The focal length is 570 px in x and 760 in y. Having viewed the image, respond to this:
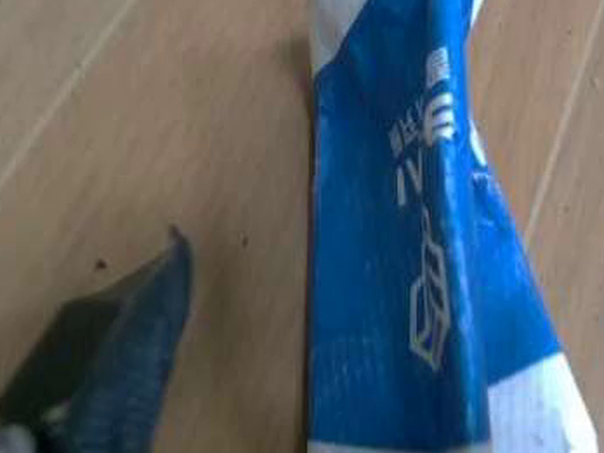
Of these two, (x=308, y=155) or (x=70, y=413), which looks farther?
(x=308, y=155)

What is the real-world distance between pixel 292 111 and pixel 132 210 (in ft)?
0.177

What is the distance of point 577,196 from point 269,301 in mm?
105

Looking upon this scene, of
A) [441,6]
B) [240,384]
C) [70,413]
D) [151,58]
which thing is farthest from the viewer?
[151,58]

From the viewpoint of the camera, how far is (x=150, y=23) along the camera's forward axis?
0.620 ft

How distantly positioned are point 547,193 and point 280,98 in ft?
0.298

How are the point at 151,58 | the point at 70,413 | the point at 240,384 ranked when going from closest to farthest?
the point at 70,413 → the point at 240,384 → the point at 151,58

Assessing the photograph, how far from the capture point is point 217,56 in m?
0.187

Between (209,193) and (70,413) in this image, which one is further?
(209,193)

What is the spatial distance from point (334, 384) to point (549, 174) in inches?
3.81

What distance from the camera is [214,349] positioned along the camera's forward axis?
0.156 metres

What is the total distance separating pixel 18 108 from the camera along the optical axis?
17.5 cm

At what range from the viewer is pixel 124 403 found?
8.9 cm

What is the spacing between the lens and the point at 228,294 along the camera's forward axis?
0.529ft

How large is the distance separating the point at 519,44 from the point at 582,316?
7.8 cm

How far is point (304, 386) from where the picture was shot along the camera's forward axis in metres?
0.155

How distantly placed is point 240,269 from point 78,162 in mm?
54

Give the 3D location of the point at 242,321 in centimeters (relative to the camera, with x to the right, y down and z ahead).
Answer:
(-1.6, 2.0, 15.9)

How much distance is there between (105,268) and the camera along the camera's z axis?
0.161 m

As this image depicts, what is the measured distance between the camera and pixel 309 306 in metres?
0.162

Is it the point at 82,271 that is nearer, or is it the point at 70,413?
the point at 70,413

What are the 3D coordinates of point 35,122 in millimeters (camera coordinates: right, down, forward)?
(-79, -23, 174)

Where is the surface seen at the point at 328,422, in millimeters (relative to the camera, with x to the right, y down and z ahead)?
(7, 36, 138)
